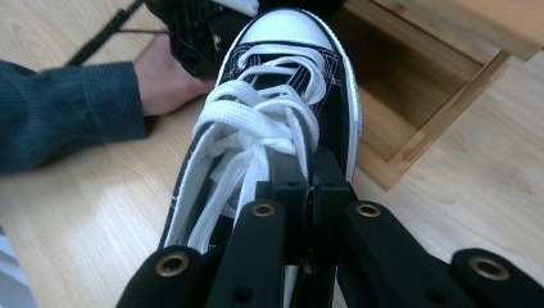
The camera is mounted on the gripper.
Q1. Which is the far one, the spot at <377, 49> or the sneaker near <282, 77>? Format: JSON
A1. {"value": "spot at <377, 49>"}

Q2. Now find how far the spot at <53, 82> is from the sneaker near <282, 77>. Report lengths in centimetres. Roughly is fine. Format: JSON
A2. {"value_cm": 23}

Q3. Based on this photo, what's the distance between the spot at <117, 99> and the spot at <322, 72>? Report lengths in centimetres. Roughly is fine. Format: JSON
A3. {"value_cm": 21}

Q4. At what distance from the camera does the spot at <322, 72> appear? Report lengths in centimetres. Roughly is fine. Format: JSON
A4. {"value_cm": 14}

